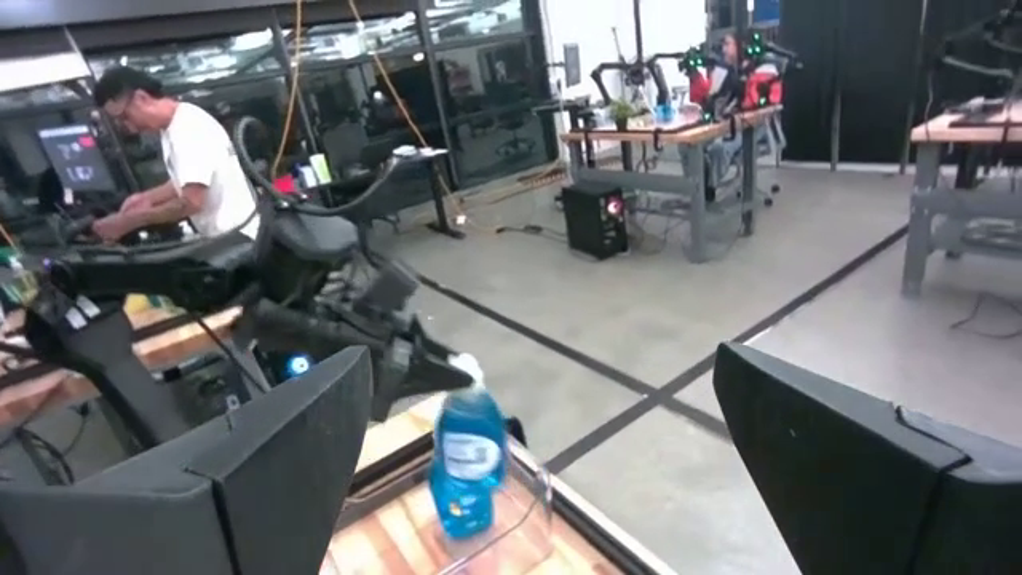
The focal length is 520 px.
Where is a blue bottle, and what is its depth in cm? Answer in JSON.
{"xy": [470, 436], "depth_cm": 53.5}
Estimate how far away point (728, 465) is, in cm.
179.7
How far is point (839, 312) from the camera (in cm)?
257.9
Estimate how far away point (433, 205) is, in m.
5.469
